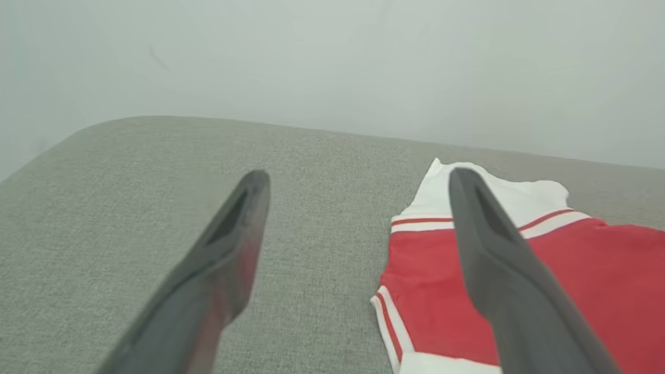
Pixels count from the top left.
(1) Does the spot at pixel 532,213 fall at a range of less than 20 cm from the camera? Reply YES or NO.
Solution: NO
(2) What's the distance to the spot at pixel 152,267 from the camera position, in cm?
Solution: 29.8 cm
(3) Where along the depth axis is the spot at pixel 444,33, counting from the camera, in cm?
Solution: 60.0 cm
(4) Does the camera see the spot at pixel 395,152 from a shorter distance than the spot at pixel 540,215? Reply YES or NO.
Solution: NO
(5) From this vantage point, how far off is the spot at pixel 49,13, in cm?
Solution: 62.4 cm
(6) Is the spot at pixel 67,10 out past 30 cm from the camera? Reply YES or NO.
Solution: YES
